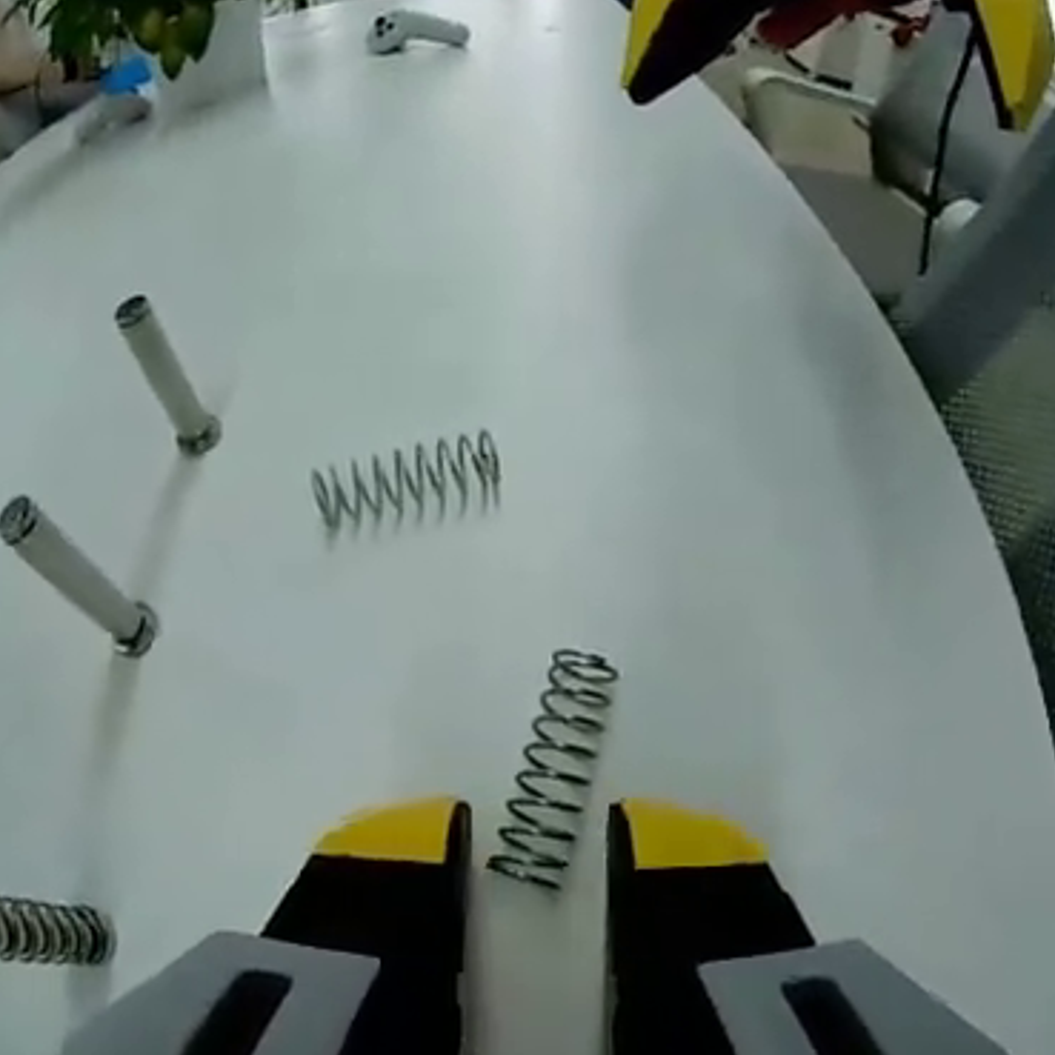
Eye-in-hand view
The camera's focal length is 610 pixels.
Edge to edge, the spring near x=547, y=807 spans 1.5 cm.
Between the spring near x=547, y=807 and the metal pin near x=198, y=430, the distance is 16.1 cm.
